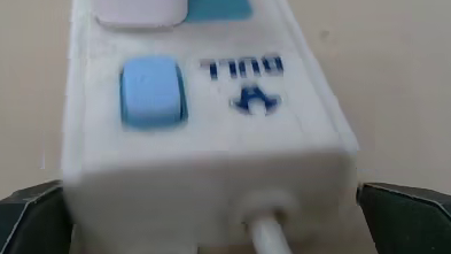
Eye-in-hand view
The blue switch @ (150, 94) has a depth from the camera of 9 cm.
